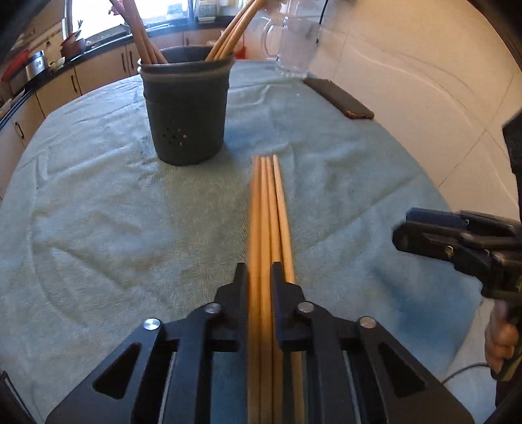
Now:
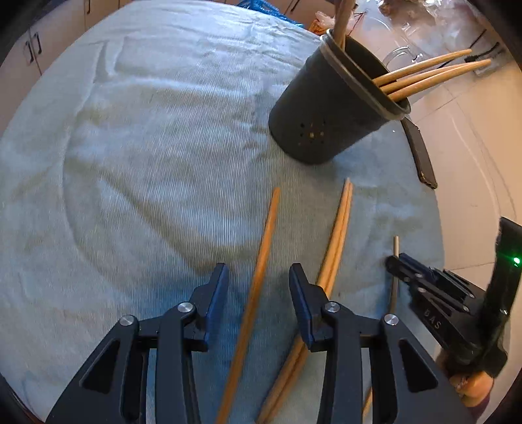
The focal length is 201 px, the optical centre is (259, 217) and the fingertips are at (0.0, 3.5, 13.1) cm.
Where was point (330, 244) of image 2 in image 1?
[249, 217]
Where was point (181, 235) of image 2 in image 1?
[108, 264]
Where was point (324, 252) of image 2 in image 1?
[244, 226]
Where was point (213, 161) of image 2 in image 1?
[119, 201]
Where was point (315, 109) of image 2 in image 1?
[160, 117]
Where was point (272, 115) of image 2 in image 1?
[155, 144]
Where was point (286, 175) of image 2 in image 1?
[181, 181]
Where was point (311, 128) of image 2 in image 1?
[170, 133]
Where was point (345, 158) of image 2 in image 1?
[240, 139]
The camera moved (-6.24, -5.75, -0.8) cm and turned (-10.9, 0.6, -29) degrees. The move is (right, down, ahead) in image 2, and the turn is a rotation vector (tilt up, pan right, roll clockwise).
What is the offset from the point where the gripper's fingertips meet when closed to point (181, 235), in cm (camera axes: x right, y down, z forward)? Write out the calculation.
Match in image 1: (108, 264)
Lens distortion: too large to triangulate
Depth by eye ≈ 12.2 cm
Right of the camera ≈ -5.0 cm
Down from the camera ≈ 1.2 cm
Offset = (right, down, depth) − fingertips = (-5.0, 1.2, 12.2) − (0.0, 3.5, 13.1) = (-5.0, -2.3, -0.9) cm
Between the fingers? no
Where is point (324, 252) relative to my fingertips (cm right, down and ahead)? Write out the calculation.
Match in image 1: (244, 226)
Lens distortion: small
With the camera's turn undone = (244, 226) rotated by (10.9, -0.6, 29) degrees = (249, 180)
Disparity in x = 249 − 324 = -75 px
Pixels from centre = 249 − 259 = -10 px
Depth = (focal length × move right − pixels from centre × move ahead) / disparity = (201 × (-6.24) − (-10) × (-0.8)) / (-75) = (-1254.24 − 8) / (-75) = -1262.24 / (-75) = 16.8 cm
Right of the camera ≈ 5.7 cm
Down from the camera ≈ 3.1 cm
Offset = (right, down, depth) − fingertips = (5.7, 3.1, 16.8) − (0.0, 3.5, 13.1) = (5.7, -0.4, 3.7) cm
Between the fingers? no
